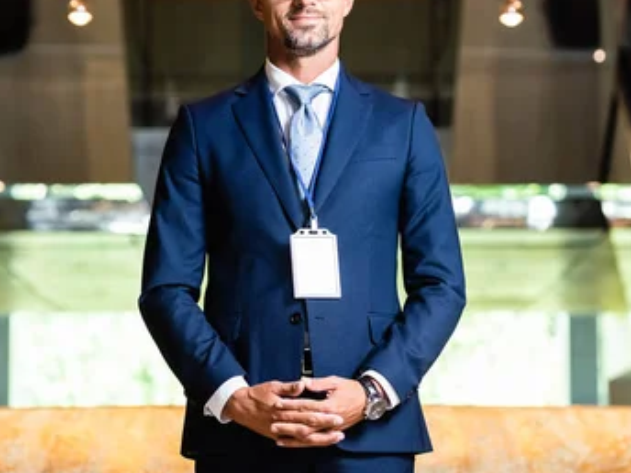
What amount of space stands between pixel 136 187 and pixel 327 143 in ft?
31.5

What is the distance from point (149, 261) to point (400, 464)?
45 cm

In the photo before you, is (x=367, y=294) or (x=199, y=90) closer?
(x=367, y=294)

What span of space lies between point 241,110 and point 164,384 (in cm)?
847

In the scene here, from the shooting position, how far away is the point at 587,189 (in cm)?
1175

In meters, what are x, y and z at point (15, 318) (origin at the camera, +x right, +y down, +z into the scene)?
(-1.94, 0.53, 11.20)

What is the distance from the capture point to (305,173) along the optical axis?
2.47 meters

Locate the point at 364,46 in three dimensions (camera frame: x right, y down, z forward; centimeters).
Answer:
(35, -137, 1243)

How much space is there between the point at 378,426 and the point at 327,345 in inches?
5.1

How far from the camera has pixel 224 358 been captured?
231 cm

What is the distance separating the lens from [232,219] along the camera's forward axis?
7.98 ft

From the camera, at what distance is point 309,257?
7.67ft

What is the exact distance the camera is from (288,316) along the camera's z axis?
7.75 feet

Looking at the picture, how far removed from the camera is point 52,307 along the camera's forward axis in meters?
11.6

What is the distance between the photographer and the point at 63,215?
11.7 metres

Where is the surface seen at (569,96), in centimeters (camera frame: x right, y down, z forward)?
(180, -99, 1224)

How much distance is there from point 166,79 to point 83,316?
1.98 m

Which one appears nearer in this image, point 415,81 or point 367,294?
point 367,294

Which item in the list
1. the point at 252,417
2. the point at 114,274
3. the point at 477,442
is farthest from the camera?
the point at 114,274

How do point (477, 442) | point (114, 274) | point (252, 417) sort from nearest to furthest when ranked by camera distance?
1. point (252, 417)
2. point (477, 442)
3. point (114, 274)

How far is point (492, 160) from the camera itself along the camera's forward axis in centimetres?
1227

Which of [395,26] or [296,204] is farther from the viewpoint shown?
[395,26]

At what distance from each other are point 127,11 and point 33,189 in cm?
167
